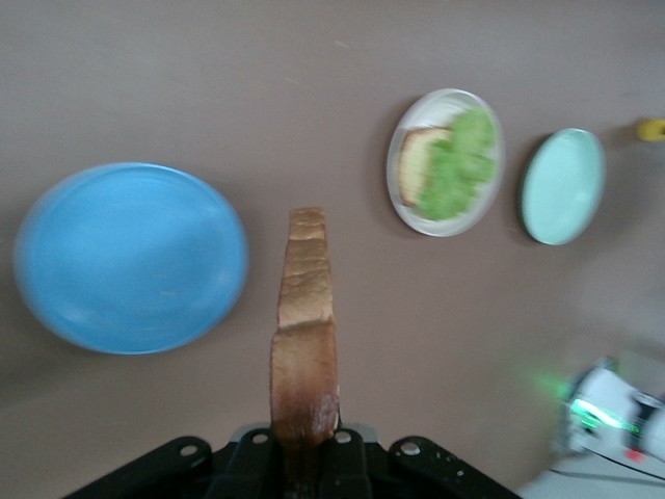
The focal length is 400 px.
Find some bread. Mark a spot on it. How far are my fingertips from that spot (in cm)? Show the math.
Where the fingertips would meet: at (310, 406), depth ≈ 16.4 cm
Bread: at (414, 153), depth ≈ 52.8 cm
Ahead = object depth - fingertip depth = 52.8 - 16.4 = 36.4 cm
Right of the fingertips ≈ 11.3 cm
Down from the fingertips ≈ -19.4 cm
Distance = √(ahead² + right² + down²) = √(36.4² + 11.3² + (-19.4)²) = 42.8 cm
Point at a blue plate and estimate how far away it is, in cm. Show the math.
Position in the image: (130, 257)
Opposite edges: (131, 163), (131, 353)
Span in pixels = 353 - 163 = 190 px
Real span ≈ 19.7 cm
Depth = focal length · real span / span in pixels = 400 · 19.7 / 190 = 41.5 cm
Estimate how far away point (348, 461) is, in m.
0.104
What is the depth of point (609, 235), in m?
0.849
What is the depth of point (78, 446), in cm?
44.3
